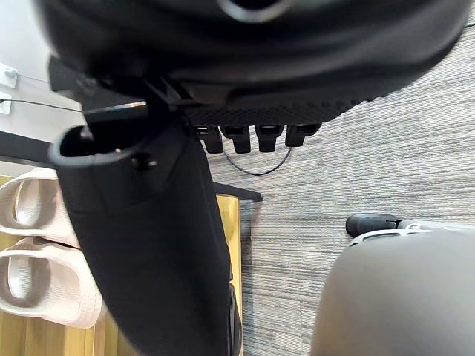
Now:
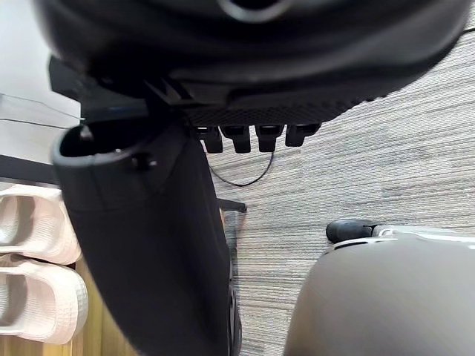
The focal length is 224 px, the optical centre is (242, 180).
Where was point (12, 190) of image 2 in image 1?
[33, 174]
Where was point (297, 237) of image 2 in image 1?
[314, 229]
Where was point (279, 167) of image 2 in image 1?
[298, 156]
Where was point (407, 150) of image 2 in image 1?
[438, 143]
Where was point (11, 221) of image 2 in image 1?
[33, 204]
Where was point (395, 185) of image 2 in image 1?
[424, 179]
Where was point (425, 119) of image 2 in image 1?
[460, 110]
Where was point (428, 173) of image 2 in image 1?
[460, 167]
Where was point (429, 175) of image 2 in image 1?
[461, 170]
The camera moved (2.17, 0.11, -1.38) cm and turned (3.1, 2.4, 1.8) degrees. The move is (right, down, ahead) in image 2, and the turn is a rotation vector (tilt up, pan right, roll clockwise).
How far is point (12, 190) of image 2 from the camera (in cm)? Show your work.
In image 1: (33, 174)
Lens distortion: small
With the camera's turn undone = (33, 174) rotated by (-3.1, -2.4, -1.8) degrees = (15, 193)
Disparity in x = 15 - 12 = 3 px, too small to triangulate
Depth by eye ≈ 28.7 cm
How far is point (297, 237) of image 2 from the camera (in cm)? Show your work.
In image 1: (314, 229)
Lens distortion: small
With the camera's turn undone = (314, 229) rotated by (-3.1, -2.4, -1.8) degrees = (306, 239)
Disparity in x = 306 - 297 = 9 px, too small to triangulate
Depth by eye ≈ 60.3 cm
